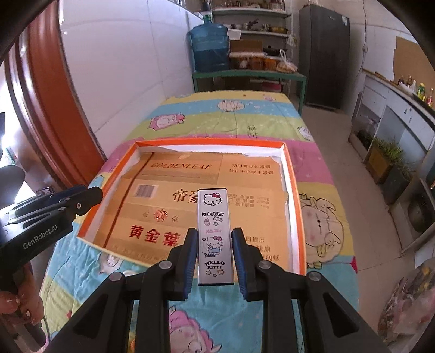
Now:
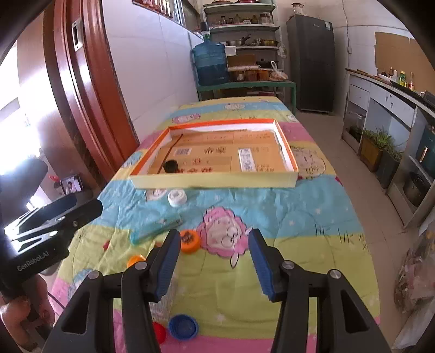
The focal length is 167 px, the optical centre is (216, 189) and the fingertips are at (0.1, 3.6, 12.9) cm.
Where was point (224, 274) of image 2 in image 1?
out of view
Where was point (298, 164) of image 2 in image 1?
[307, 237]
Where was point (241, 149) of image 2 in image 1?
[227, 198]
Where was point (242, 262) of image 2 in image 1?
out of view
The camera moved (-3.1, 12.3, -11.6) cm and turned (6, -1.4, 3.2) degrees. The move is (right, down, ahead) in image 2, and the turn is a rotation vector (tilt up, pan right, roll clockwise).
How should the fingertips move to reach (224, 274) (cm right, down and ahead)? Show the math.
Match in image 1: out of view, so can't triangulate
Depth by eye: about 17.2 cm
Right of the camera: about 1.0 cm
Down from the camera: about 9.7 cm
From the fingertips = (right, down, depth) - fingertips = (1.0, 9.7, 17.2) - (0.1, 3.6, 12.9) = (0.9, 6.1, 4.3) cm
Between the fingers? no
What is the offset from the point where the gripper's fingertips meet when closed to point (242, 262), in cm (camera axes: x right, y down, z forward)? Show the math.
Match in image 1: out of view, so can't triangulate
Depth by eye: about 18.1 cm
Right of the camera: about 3.1 cm
Down from the camera: about 8.5 cm
From the fingertips = (right, down, depth) - fingertips = (3.1, 8.5, 18.1) - (0.1, 3.6, 12.9) = (3.0, 4.9, 5.2) cm
Between the fingers? no
